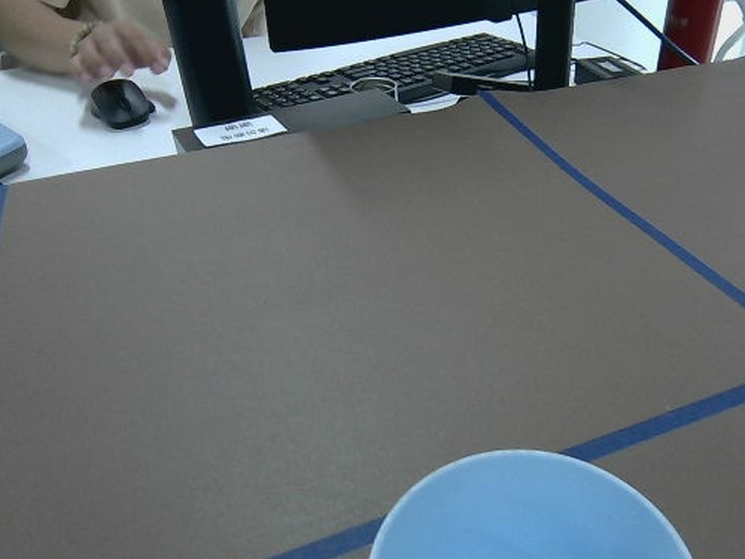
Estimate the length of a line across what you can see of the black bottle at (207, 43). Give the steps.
Actual span ≈ 6.9 cm
Opposite edges: (173, 50), (240, 37)
Apparent span = sqrt((240 - 173)^2 + (50 - 37)^2) = 68 px
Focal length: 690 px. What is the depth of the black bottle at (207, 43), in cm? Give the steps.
Distance = focal length * actual span / apparent span = 690 * 6.9 / 68 = 70.0 cm
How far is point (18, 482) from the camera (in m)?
0.290
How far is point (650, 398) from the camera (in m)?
0.327
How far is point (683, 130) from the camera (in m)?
0.587
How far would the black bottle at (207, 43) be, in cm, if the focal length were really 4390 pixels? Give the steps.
Distance = focal length * actual span / apparent span = 4390 * 6.9 / 68 = 445.5 cm
